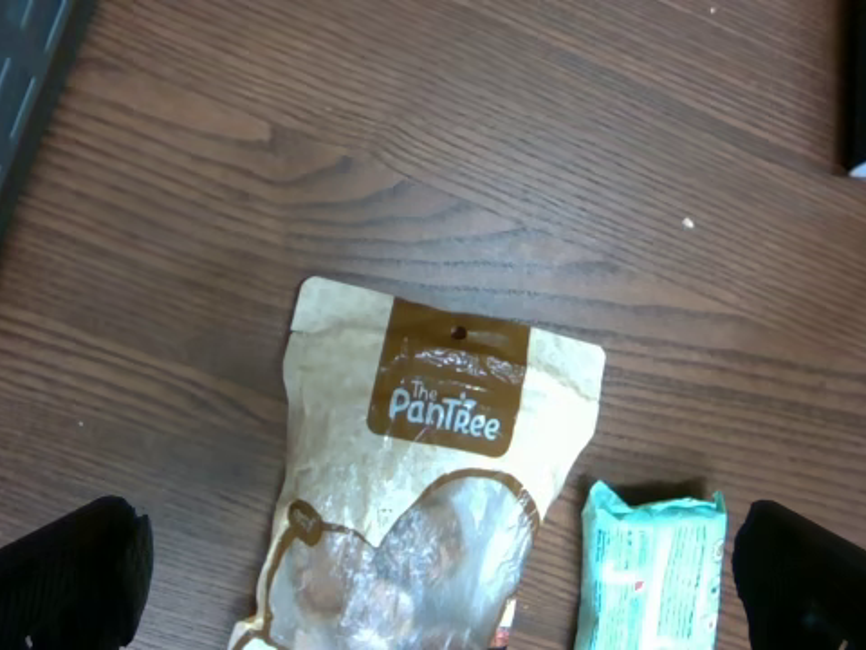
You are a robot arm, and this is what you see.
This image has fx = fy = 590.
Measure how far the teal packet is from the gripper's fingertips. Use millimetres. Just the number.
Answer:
236
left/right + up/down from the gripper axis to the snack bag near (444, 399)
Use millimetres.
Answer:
9 right and 77 down
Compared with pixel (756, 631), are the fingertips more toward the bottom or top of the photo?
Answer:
top
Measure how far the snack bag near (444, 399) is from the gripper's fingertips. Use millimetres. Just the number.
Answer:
174
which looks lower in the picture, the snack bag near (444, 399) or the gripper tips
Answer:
the gripper tips
